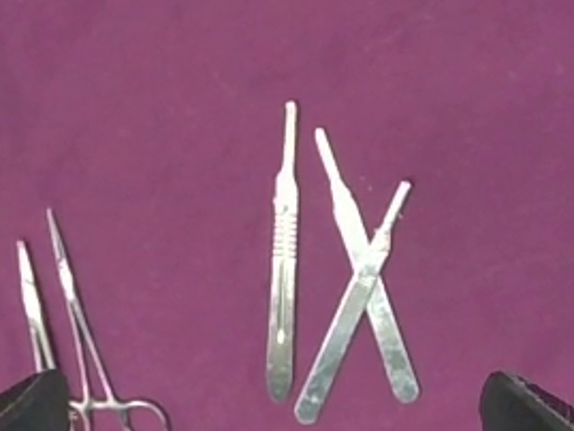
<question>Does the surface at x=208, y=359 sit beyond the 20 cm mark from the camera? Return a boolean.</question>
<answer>true</answer>
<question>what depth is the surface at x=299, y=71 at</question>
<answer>32.6 cm</answer>
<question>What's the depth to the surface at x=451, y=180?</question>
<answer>32.5 cm</answer>
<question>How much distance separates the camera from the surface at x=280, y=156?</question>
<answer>33.9 cm</answer>
